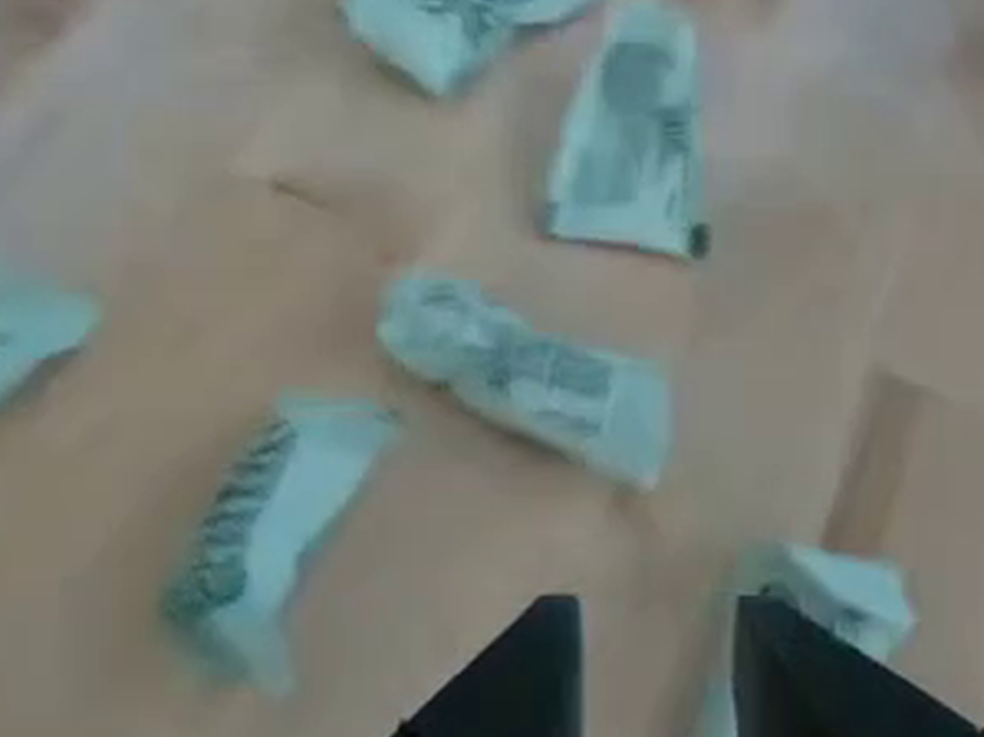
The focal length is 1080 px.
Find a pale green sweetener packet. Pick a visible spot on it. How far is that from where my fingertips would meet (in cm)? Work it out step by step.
Where the fingertips would meet: at (681, 653), depth ≈ 10.9 cm
Pale green sweetener packet: at (561, 393), depth ≈ 18.3 cm
Forward = object depth − fingertip depth = 18.3 − 10.9 = 7.4 cm
Right of the fingertips ≈ -1.3 cm
Down from the fingertips ≈ -3.1 cm
Distance = √(forward² + right² + down²) = √(7.4² + (-1.3)² + (-3.1)²) = 8.1 cm
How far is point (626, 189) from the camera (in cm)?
21.1
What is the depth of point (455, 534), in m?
0.177
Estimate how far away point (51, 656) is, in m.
0.159
